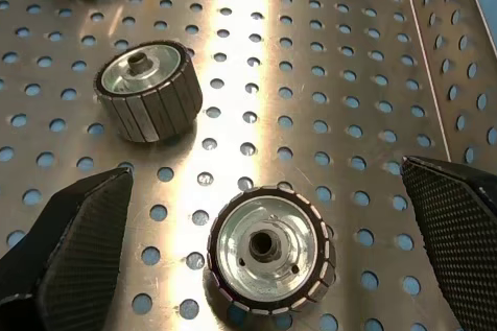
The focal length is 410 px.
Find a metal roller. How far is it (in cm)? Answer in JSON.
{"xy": [146, 86], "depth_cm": 13.5}
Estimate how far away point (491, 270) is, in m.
0.071
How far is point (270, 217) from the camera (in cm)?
11.7
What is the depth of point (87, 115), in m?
0.158
